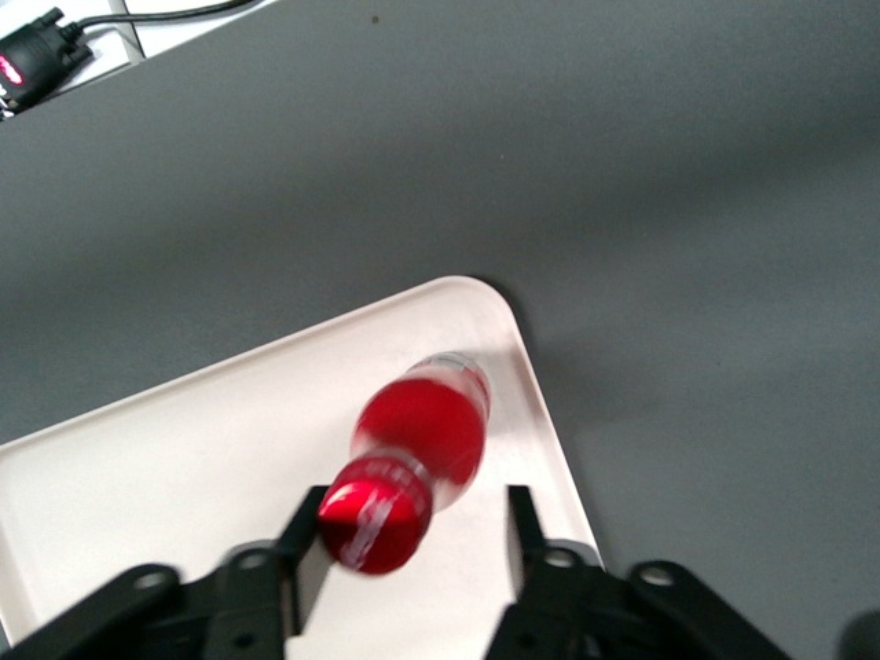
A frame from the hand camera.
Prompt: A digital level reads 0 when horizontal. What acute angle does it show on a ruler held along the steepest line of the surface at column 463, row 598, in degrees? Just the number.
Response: 0

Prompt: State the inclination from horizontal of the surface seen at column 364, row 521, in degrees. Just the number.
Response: 9

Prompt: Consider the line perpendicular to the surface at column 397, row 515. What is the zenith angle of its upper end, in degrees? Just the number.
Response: 23

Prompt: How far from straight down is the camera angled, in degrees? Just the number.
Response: 6

